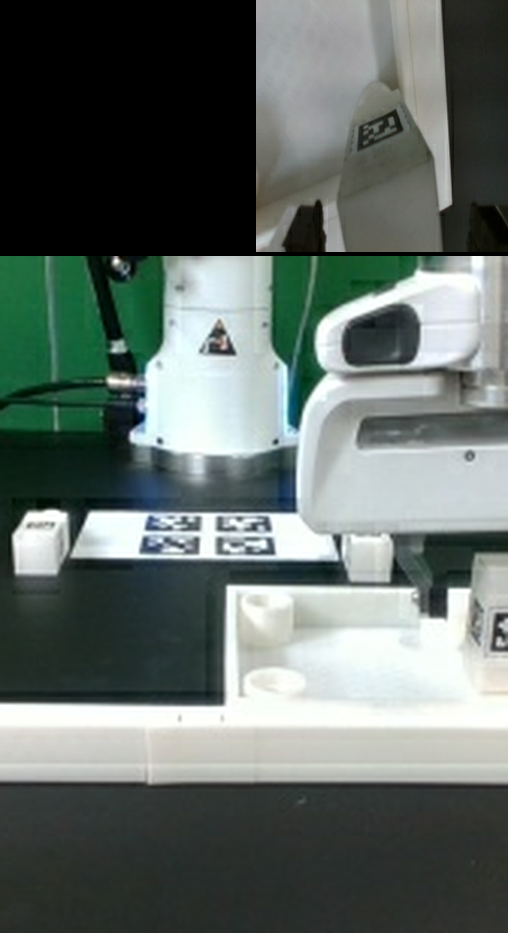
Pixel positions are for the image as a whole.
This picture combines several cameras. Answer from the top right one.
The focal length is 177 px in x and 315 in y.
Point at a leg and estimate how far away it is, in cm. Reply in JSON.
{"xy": [386, 180], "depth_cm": 5.8}
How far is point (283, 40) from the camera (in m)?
0.129
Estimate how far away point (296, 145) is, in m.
0.143
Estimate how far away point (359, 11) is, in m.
0.131
